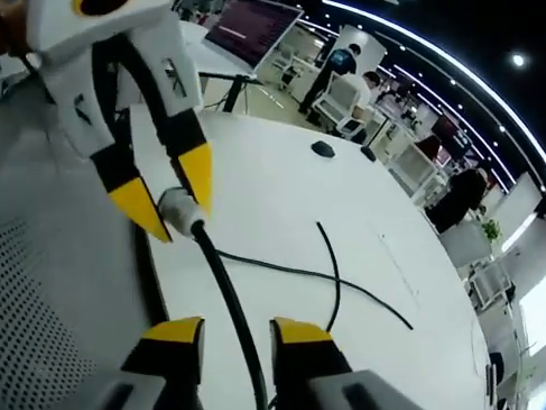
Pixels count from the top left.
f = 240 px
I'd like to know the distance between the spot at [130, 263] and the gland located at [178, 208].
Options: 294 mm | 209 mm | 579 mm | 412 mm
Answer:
209 mm
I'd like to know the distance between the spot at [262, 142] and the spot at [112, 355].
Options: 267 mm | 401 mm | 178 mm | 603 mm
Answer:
603 mm
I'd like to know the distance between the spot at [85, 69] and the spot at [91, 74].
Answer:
5 mm
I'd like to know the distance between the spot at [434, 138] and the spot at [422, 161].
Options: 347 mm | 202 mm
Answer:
347 mm
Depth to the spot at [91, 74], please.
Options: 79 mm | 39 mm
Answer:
79 mm
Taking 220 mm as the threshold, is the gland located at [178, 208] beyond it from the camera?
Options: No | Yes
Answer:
No
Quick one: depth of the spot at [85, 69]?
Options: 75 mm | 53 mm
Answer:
75 mm
